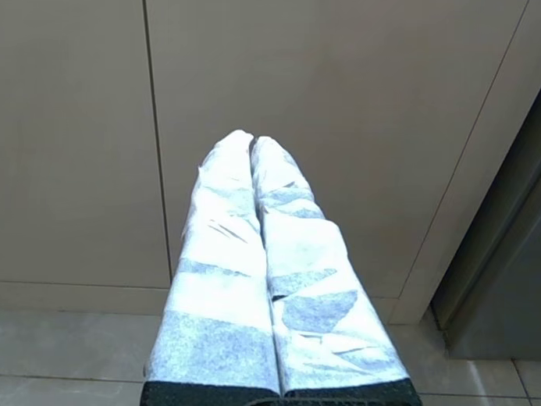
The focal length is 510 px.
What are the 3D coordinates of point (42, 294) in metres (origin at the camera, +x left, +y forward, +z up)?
(0.572, 1.221, -0.231)

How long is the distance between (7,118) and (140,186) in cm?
27.3

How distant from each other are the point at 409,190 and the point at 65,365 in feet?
2.81

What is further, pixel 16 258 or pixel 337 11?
pixel 16 258

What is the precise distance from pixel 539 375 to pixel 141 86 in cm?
98.8

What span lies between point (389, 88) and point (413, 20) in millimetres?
110

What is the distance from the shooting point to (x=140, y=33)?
74.1cm

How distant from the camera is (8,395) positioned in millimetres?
1105

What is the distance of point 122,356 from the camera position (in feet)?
3.84

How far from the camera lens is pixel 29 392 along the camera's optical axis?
1109 mm

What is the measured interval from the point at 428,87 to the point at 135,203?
0.57 meters

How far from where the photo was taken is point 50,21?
2.365 feet

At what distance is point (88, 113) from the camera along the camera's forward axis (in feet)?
2.76

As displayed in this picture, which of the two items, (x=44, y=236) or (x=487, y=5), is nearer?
(x=487, y=5)

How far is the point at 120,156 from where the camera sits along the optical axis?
91.1 cm

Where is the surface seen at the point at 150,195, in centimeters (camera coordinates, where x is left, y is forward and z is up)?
(23.9, 98.4, 1.5)

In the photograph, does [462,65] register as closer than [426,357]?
Yes

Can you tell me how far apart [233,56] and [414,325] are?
0.76 m

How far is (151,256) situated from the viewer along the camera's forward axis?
111.9cm

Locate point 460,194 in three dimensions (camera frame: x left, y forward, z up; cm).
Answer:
(-33.6, 95.9, 1.7)

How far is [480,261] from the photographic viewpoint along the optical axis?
99.8cm
